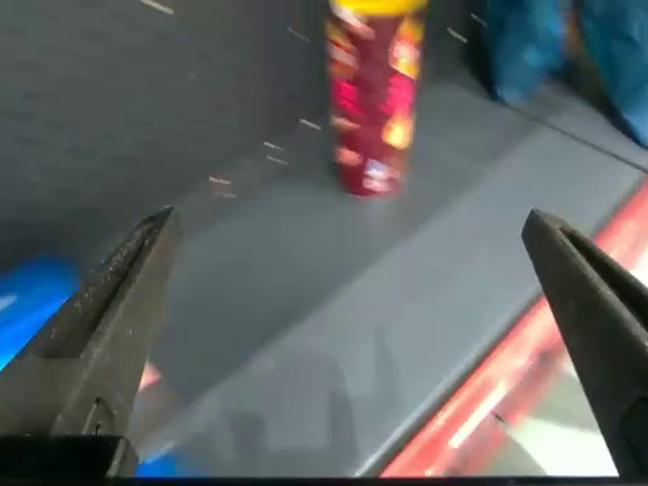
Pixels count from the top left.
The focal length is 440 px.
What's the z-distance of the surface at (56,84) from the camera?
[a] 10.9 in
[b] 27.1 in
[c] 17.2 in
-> [a]
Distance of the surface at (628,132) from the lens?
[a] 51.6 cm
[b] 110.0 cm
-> [a]
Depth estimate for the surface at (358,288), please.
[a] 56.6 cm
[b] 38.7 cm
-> [b]
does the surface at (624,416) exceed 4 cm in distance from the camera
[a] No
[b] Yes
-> [b]
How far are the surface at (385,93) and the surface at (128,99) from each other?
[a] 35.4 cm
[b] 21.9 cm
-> [b]
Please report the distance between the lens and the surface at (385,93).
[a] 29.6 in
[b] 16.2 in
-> [b]
